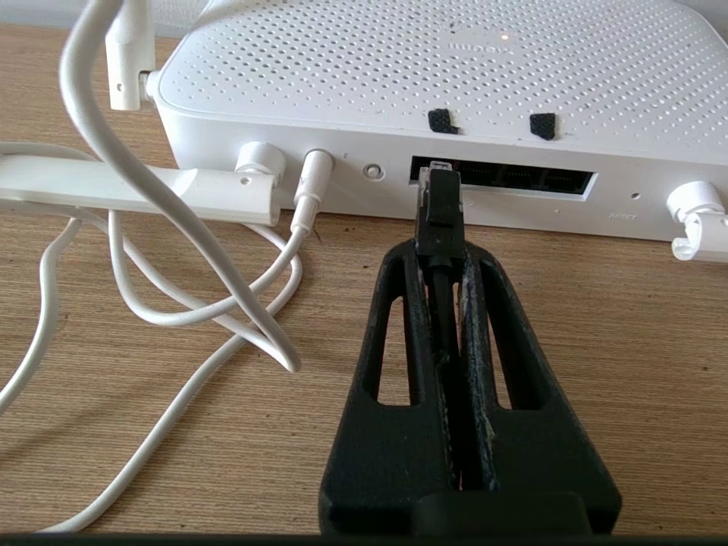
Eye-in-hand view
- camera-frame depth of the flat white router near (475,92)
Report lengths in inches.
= 6.3
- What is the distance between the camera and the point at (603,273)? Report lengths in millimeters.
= 162
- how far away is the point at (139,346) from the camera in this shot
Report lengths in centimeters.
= 14.2
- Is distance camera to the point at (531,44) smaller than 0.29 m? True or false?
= True.
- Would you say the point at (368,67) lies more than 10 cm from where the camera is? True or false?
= True.
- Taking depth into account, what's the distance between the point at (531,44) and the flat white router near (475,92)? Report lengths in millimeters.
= 39
